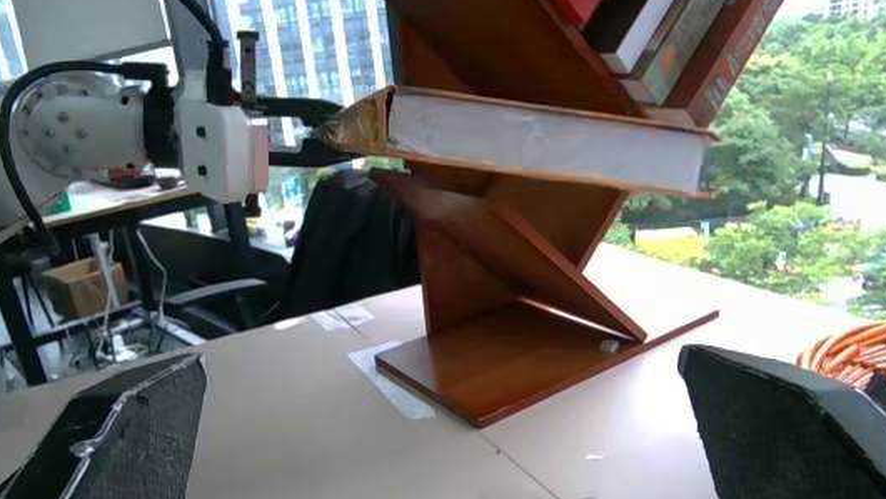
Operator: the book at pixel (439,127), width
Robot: 0.037 meters wide.
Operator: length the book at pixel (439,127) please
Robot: I'd put the book at pixel (439,127) at 0.210 meters.
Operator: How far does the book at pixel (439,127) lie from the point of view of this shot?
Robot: 0.343 meters, roughly.
